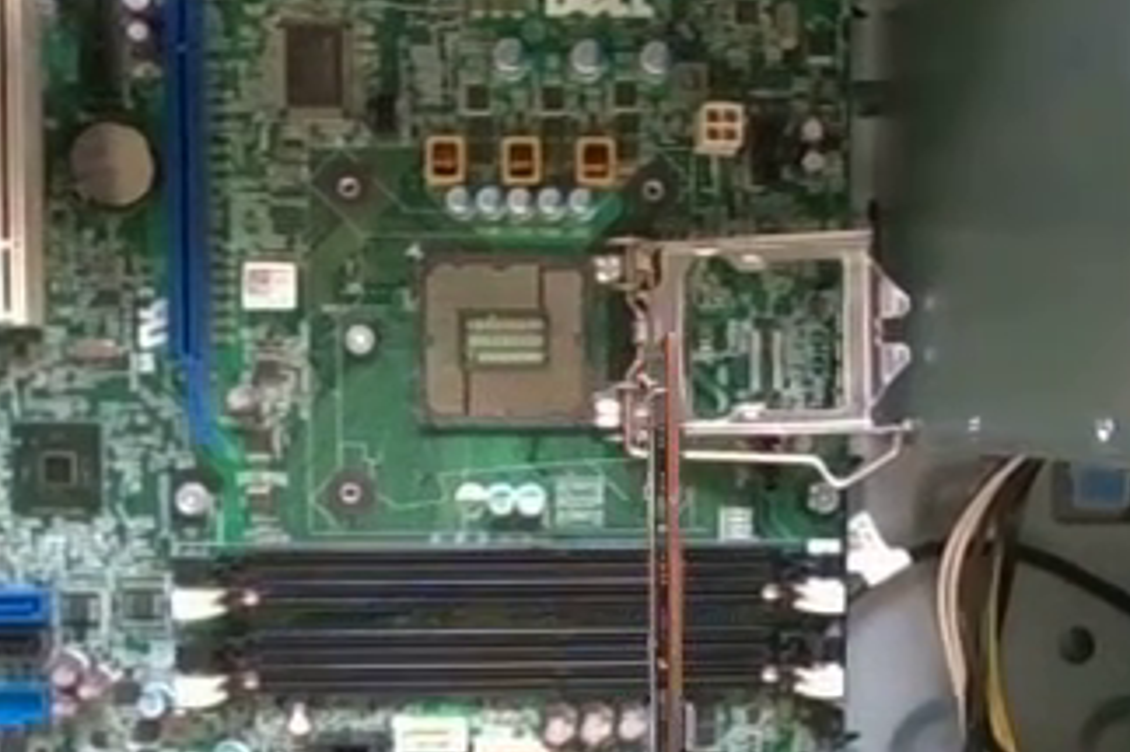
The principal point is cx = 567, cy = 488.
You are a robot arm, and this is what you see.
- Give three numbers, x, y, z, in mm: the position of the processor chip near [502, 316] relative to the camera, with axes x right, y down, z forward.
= (-16, -42, 341)
